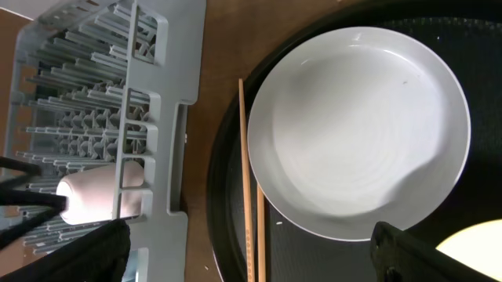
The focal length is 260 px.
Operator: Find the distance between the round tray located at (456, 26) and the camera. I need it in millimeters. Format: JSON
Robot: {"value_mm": 196}
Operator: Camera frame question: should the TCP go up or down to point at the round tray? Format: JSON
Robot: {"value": "up"}
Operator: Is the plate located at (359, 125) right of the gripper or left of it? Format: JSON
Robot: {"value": "right"}
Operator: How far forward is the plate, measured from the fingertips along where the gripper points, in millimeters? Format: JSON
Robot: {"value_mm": 146}
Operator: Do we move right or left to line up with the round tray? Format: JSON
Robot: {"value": "right"}
